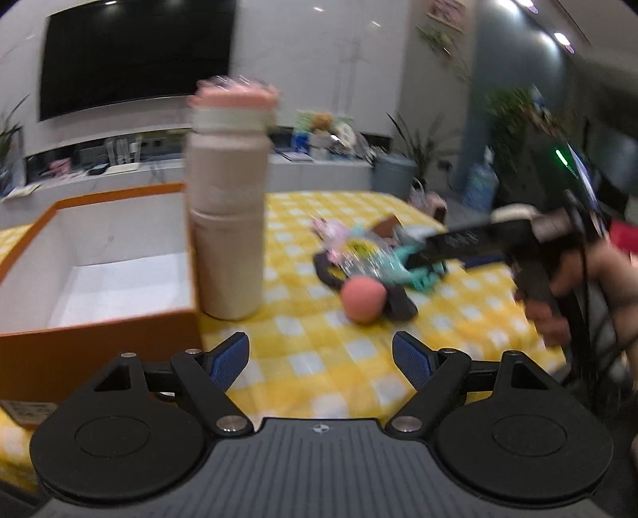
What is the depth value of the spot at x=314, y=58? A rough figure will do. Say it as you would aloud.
One hundred forty-nine centimetres
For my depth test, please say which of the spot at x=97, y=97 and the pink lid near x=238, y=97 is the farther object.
The spot at x=97, y=97
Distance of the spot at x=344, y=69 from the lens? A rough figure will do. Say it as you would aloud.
One hundred fifty-nine centimetres
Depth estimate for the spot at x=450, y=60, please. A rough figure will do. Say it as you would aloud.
One hundred seventy-six centimetres
